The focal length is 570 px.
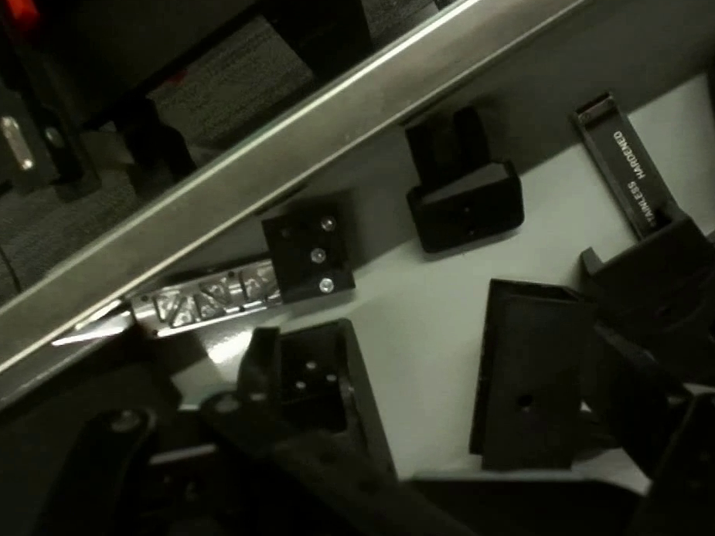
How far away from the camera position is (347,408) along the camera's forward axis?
19.7cm

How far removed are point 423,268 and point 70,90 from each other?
0.547ft

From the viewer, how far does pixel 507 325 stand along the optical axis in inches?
8.07

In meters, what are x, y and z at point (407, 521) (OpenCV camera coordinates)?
(0.007, 0.034, 0.076)

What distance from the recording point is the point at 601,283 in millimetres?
201

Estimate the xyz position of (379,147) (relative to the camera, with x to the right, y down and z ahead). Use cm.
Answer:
(0.9, -4.8, 22.7)

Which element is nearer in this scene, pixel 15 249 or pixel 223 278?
pixel 223 278

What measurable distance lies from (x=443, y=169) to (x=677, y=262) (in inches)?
3.32

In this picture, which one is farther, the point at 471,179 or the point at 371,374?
the point at 371,374

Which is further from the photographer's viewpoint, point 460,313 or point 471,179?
point 460,313

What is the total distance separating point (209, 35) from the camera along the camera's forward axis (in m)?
0.23

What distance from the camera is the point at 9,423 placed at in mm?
231

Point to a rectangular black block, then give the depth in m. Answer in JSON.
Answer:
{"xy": [526, 382], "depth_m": 0.207}

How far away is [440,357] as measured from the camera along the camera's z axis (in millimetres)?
242

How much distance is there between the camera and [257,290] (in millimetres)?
232

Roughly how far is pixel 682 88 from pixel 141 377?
9.24 inches

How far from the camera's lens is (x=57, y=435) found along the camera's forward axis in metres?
0.23

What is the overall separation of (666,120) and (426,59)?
152 mm
